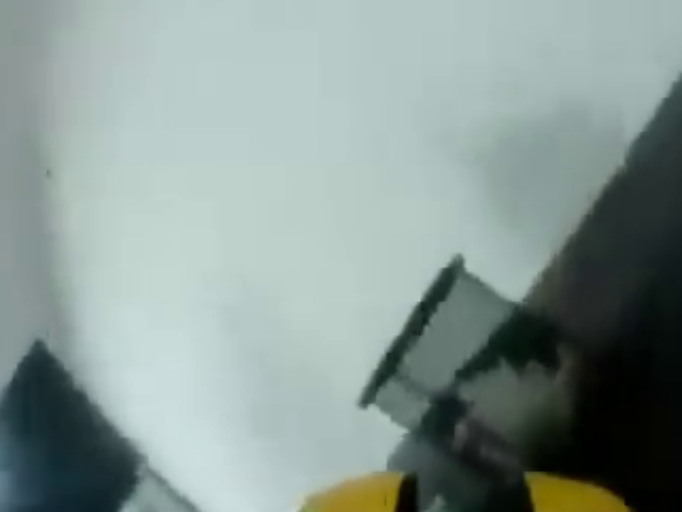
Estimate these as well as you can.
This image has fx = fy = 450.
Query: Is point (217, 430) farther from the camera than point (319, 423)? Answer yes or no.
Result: Yes.
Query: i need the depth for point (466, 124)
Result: Approx. 22.7 in.
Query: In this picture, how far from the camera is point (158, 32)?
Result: Approx. 30.8 in.
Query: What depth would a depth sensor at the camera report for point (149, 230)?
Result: Approx. 41.7 in.
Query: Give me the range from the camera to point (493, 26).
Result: Approx. 19.6 in.
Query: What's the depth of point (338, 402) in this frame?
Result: Approx. 38.6 in.
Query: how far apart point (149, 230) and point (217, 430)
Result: Approx. 27.7 in.
